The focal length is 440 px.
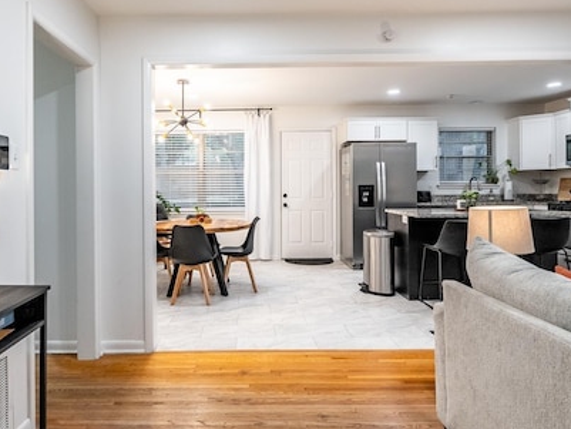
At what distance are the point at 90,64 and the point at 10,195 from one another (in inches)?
54.9

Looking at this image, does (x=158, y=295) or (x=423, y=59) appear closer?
(x=423, y=59)

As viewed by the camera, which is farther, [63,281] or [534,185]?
[534,185]

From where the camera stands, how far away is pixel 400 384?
2.79 metres

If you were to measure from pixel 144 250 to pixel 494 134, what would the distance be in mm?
6005

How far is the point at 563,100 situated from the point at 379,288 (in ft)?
14.2

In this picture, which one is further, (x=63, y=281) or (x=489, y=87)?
(x=489, y=87)

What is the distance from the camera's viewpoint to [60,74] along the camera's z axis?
3.12m

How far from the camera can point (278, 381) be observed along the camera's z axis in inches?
110

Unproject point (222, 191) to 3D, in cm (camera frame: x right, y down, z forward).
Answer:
(-104, -38, 712)

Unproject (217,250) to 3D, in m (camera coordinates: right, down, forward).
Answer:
(-0.74, 0.38, 4.69)

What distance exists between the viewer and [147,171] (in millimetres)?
3179

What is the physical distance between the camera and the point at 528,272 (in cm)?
178

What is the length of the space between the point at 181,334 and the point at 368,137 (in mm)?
4185

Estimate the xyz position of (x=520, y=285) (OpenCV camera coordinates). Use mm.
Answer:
(882, 264, 1723)

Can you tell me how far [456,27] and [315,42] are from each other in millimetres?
1059

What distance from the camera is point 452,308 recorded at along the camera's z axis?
211cm

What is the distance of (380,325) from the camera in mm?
3868

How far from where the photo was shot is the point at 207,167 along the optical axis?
23.2ft

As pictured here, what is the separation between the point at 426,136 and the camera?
671cm

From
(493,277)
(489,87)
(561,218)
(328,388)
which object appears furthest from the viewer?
(489,87)

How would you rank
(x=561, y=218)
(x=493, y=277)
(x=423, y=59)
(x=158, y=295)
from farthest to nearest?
(x=158, y=295) → (x=561, y=218) → (x=423, y=59) → (x=493, y=277)

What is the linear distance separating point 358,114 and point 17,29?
556 centimetres
